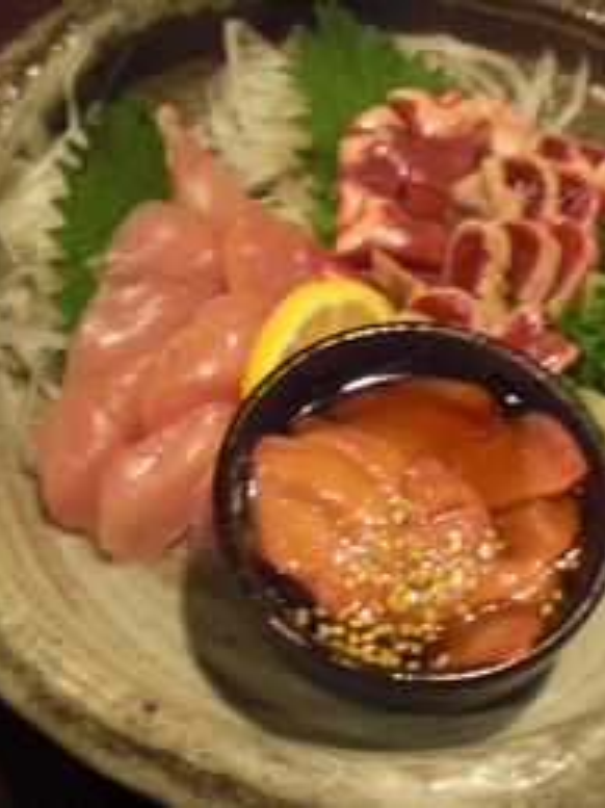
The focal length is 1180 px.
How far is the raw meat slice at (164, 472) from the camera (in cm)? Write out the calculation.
Edges: (233, 404), (103, 551)
Real size ≈ 5.5 cm
Apparent size = √((233 − 103)² + (551 − 404)²) = 196 px
Depth = focal length × real size ÷ apparent size = 1180 × 5.5 ÷ 196 = 33.1 cm
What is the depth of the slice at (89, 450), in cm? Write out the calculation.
Edges: (143, 357), (63, 526)
Real size ≈ 5.3 cm
Apparent size = √((143 − 63)² + (526 − 357)²) = 187 px
Depth = focal length × real size ÷ apparent size = 1180 × 5.3 ÷ 187 = 33.4 cm
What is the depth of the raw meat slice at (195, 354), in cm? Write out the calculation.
Edges: (238, 293), (148, 433)
Real size ≈ 4.8 cm
Apparent size = √((238 − 148)² + (433 − 293)²) = 166 px
Depth = focal length × real size ÷ apparent size = 1180 × 4.8 ÷ 166 = 34.1 cm
